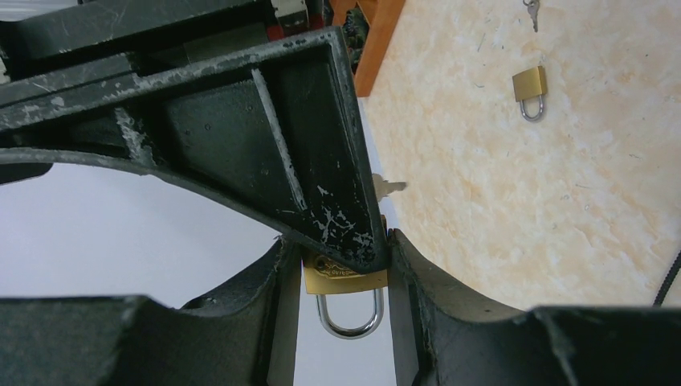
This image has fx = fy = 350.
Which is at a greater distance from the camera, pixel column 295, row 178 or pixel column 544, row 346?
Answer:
Pixel column 295, row 178 is further away.
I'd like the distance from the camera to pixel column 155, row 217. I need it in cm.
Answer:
The camera is 65 cm from pixel column 155, row 217.
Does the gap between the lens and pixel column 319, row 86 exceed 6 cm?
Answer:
Yes.
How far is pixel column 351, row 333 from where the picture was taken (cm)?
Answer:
I'd estimate 16 cm.
